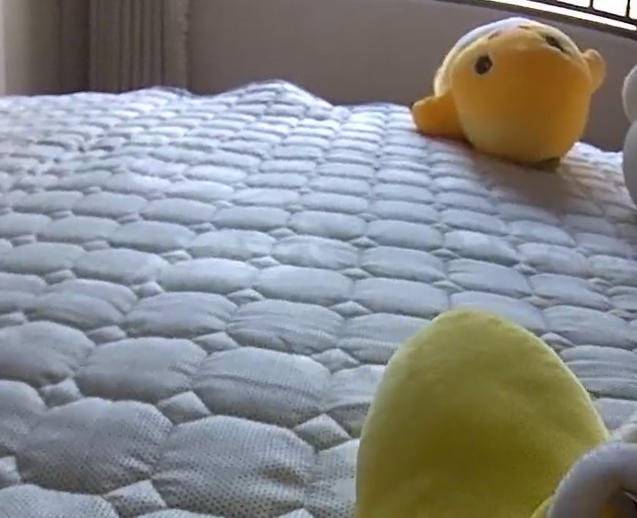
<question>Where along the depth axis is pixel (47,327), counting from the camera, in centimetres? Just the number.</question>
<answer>39.8</answer>
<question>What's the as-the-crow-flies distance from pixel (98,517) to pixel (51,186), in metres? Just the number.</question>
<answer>0.526</answer>
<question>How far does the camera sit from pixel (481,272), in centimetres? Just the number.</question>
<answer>54.4</answer>
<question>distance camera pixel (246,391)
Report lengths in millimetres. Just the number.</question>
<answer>350</answer>
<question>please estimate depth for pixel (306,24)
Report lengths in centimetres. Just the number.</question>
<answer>209.7</answer>
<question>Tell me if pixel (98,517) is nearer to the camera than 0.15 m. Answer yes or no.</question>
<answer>no</answer>
